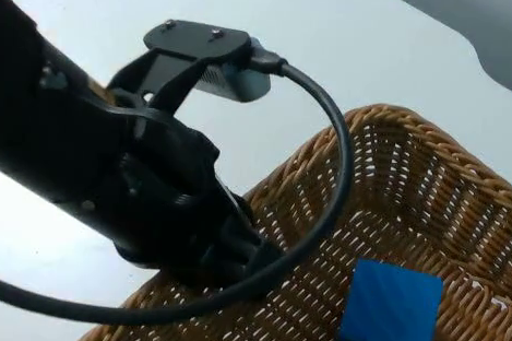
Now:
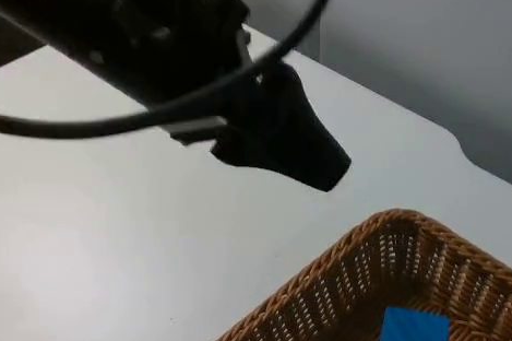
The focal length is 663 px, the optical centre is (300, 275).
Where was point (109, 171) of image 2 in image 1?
hidden
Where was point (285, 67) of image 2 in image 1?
moved
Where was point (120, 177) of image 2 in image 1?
hidden
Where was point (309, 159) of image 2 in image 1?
moved
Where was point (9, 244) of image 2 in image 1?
out of view
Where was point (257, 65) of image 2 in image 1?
moved
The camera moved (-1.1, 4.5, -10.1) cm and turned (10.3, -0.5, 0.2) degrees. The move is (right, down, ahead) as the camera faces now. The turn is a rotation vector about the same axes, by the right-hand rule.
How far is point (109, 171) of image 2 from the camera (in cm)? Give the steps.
Match in image 1: hidden, so can't triangulate
Estimated depth ≈ 70.7 cm
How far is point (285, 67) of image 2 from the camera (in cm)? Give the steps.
Match in image 1: it moved, so can't triangulate
Estimated depth ≈ 28.9 cm
